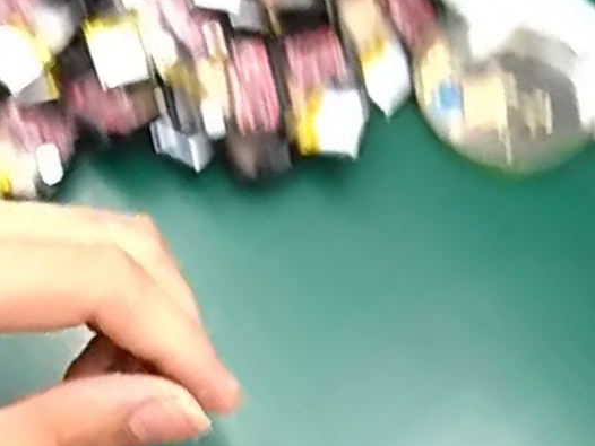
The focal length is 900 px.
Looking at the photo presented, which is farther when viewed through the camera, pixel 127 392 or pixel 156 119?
pixel 156 119

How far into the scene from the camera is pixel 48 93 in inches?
12.62

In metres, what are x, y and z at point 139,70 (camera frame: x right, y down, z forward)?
(-0.057, -0.055, 0.319)

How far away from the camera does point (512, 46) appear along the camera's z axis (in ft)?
1.165

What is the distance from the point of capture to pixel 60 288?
0.179 m

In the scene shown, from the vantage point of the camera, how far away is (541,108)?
0.338 metres

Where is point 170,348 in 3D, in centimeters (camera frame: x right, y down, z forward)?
(-2.7, 2.7, 19.2)

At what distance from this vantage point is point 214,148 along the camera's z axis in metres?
0.310

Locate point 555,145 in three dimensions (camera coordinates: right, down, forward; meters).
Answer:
(0.094, -0.029, 0.331)

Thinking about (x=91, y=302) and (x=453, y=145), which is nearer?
(x=91, y=302)

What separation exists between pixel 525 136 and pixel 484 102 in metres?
0.020

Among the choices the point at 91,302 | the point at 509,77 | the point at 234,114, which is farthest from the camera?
the point at 509,77

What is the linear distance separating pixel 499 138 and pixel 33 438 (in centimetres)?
21.2

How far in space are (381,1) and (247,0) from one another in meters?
0.055

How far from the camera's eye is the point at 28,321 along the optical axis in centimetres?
17.9

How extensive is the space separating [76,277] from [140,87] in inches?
5.93

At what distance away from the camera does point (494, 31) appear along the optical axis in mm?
357

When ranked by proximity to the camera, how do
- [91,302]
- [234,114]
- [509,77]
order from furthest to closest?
[509,77], [234,114], [91,302]

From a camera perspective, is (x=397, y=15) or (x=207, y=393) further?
(x=397, y=15)

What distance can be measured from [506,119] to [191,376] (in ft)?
0.617

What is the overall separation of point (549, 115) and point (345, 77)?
0.256 ft

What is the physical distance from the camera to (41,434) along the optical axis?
0.611ft

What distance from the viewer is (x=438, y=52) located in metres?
0.349
